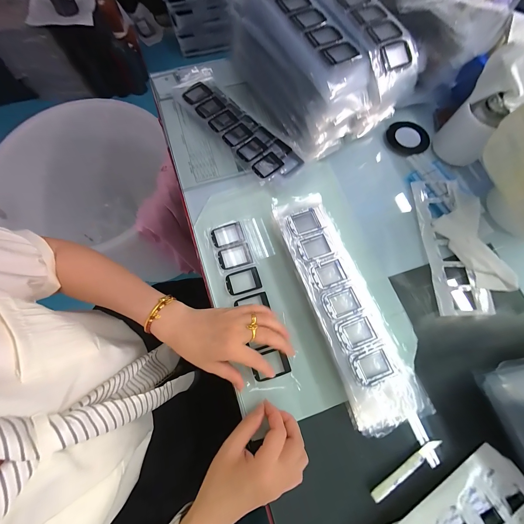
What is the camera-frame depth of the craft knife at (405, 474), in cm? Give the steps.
Edge pixels: (370, 493), (435, 451)
Real size parallel to the image plane ≈ 9.6 cm
Size in pixels = √((435 - 370)² + (493 - 451)²) = 77 px
Focal length ≈ 230 px
Depth = focal length · real size / size in pixels = 230 · 9.6 / 77 = 28.7 cm
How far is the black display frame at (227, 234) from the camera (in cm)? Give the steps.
Edge pixels: (212, 240), (242, 230)
Real size parallel to the image plane ≈ 5.1 cm
Size in pixels = √((242 - 212)² + (240 - 230)²) = 32 px
Depth = focal length · real size / size in pixels = 230 · 5.1 / 32 = 36.7 cm
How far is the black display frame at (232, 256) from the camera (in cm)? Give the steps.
Edge pixels: (218, 261), (249, 252)
Real size parallel to the image plane ≈ 5.0 cm
Size in pixels = √((249 - 218)² + (261 - 252)²) = 32 px
Depth = focal length · real size / size in pixels = 230 · 5.0 / 32 = 35.9 cm
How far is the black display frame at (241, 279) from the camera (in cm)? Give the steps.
Edge pixels: (226, 286), (259, 276)
Real size parallel to the image plane ≈ 5.2 cm
Size in pixels = √((259 - 226)² + (286 - 276)²) = 34 px
Depth = focal length · real size / size in pixels = 230 · 5.2 / 34 = 35.2 cm
